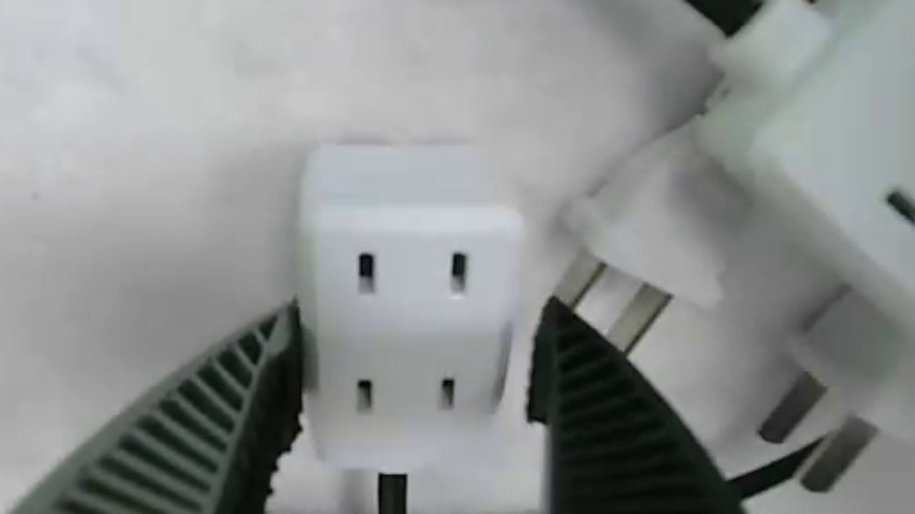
* **the white outlet block grasp width:** 3.0 cm
* **range to the white two-prong plug:** 12.3 cm
* **the white outlet block major axis length:** 5.0 cm
